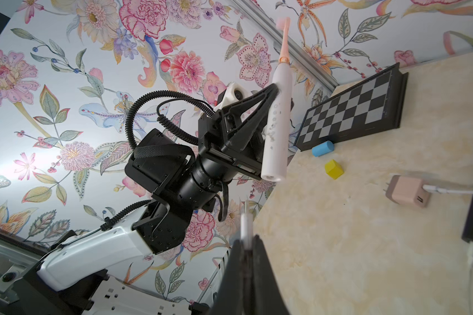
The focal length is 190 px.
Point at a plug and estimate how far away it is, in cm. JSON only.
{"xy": [405, 192], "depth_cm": 29.4}
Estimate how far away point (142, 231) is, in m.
0.256
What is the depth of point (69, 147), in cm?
61.0
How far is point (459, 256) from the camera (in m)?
0.232
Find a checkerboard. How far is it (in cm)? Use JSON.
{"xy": [364, 111], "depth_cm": 45.5}
